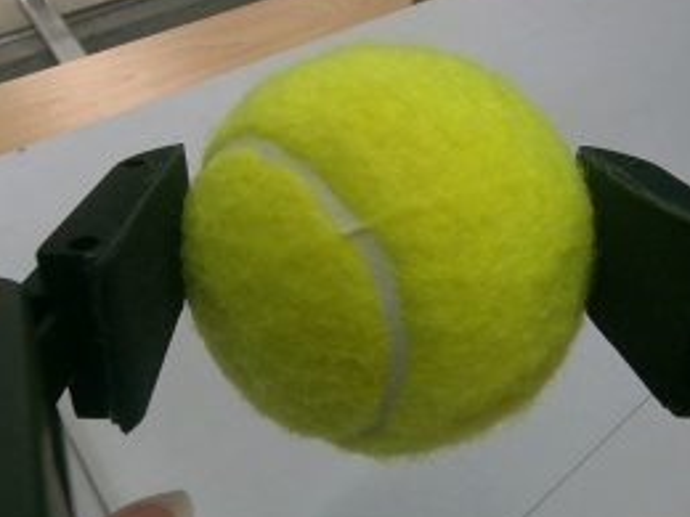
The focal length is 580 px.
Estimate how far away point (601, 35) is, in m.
0.434
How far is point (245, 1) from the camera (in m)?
1.792
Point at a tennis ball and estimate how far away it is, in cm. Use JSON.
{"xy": [386, 221], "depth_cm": 7.9}
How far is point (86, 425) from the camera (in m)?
0.219
